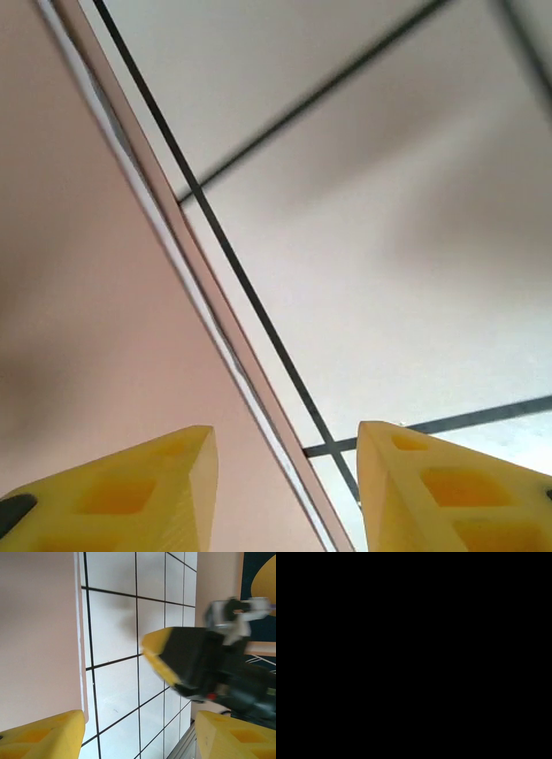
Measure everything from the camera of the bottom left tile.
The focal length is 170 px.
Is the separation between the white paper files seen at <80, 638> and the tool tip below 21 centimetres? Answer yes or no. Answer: yes
